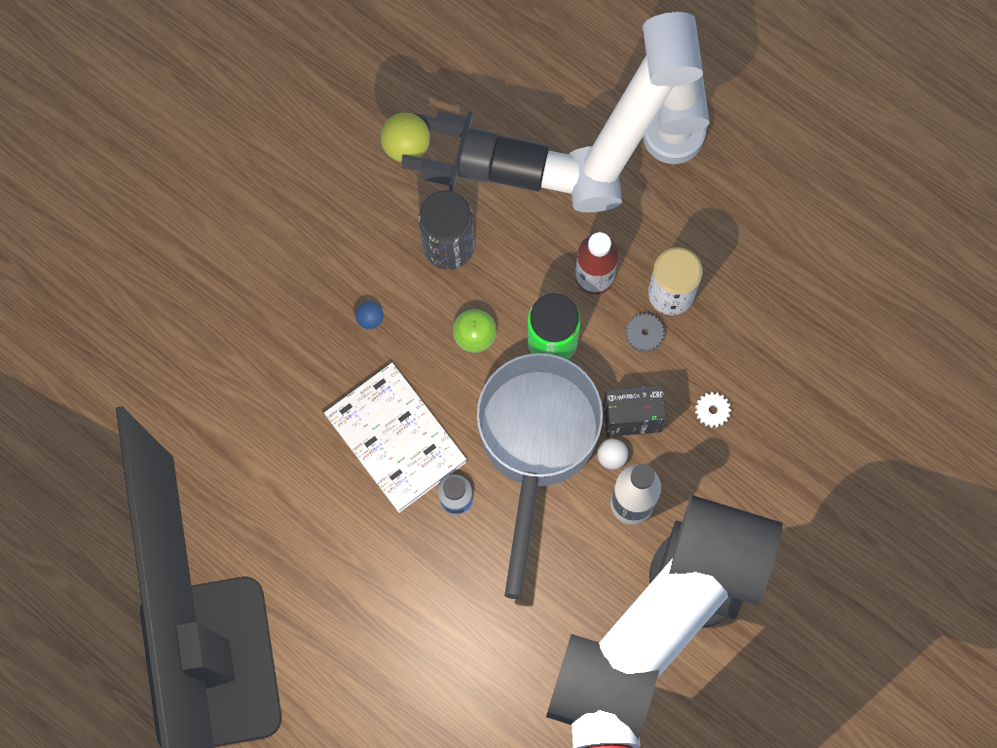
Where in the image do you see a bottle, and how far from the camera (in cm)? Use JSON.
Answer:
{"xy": [636, 494], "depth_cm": 244.1}

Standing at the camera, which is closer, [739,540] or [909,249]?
[739,540]

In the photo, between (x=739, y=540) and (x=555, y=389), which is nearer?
(x=739, y=540)

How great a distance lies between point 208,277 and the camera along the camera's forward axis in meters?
2.693

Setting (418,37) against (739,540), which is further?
(418,37)

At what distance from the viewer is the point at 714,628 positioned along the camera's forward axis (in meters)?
2.577

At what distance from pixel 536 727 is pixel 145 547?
0.645 m

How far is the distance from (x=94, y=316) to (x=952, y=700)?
1305 millimetres

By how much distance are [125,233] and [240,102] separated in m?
0.254

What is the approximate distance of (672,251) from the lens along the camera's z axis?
8.425 feet

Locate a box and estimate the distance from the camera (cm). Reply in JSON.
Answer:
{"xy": [634, 411], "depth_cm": 254.8}

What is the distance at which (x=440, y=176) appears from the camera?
2601mm

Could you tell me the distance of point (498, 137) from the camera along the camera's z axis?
261.0 cm

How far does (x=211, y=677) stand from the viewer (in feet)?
8.060

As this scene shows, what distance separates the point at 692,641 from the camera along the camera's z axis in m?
2.574

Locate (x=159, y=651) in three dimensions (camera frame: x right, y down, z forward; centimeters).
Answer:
(-38.9, 31.8, 216.6)

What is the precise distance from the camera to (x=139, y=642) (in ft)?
8.467

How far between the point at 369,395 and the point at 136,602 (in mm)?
427

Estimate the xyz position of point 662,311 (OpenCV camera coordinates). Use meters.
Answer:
(0.231, -0.089, 2.660)
